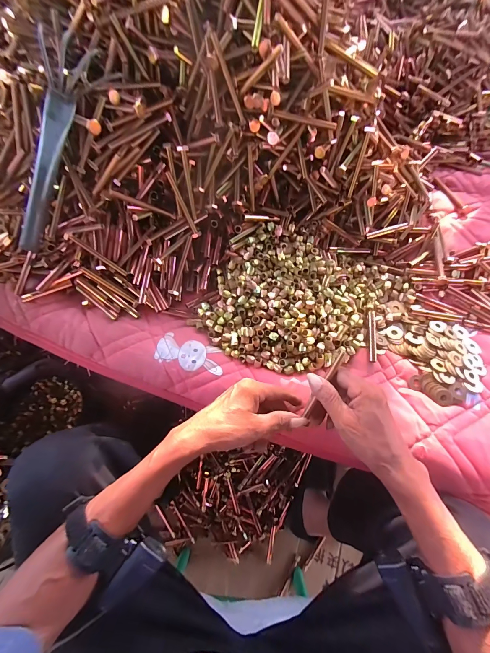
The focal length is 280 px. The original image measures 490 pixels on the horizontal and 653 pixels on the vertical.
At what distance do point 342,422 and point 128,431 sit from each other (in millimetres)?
725

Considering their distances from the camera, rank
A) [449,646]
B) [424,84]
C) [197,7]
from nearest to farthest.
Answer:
1. [449,646]
2. [197,7]
3. [424,84]

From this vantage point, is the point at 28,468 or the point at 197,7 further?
the point at 197,7

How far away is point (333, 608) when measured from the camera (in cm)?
37.0

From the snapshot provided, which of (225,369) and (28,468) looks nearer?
(28,468)

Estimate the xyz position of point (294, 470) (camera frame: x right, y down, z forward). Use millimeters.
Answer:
(124, 364, 707)

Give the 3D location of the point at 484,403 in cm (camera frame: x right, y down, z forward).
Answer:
(35.1, 11.4, 41.1)

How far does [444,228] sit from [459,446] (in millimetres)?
416

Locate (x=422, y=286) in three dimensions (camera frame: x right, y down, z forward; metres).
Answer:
(0.312, -0.071, 0.492)

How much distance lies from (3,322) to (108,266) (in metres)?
0.209

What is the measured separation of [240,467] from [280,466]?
0.101 m

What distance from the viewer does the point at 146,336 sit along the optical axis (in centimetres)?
45.5

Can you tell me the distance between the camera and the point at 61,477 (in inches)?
12.58

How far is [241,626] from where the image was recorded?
0.425 metres

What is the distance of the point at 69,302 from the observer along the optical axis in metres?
0.478

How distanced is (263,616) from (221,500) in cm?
26.9

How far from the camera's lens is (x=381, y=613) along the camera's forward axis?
1.117ft

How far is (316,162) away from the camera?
505 millimetres

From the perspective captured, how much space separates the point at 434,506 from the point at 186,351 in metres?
0.350

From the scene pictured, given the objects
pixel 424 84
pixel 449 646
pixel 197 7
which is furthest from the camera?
pixel 424 84

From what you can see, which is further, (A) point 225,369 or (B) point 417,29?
(B) point 417,29

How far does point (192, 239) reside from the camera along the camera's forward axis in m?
0.486

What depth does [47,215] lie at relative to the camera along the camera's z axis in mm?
437
